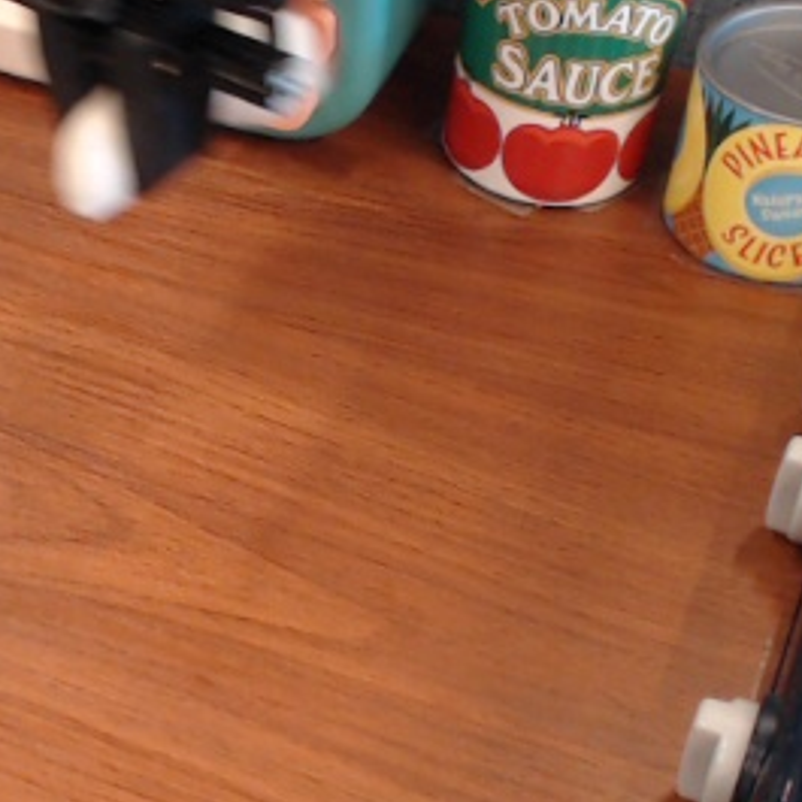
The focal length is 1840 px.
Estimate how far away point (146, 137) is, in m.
0.457
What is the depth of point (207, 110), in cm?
47.3
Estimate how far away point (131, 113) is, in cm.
45.4
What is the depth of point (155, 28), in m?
0.439
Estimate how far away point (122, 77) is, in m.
0.448
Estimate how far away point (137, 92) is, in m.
0.447
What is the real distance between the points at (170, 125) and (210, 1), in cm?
4.0
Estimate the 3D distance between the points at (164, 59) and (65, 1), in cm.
3.5
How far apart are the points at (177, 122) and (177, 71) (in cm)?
2.6
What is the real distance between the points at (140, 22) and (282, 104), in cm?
4.3
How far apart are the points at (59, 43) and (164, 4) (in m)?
0.032
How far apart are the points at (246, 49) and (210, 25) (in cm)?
1.4
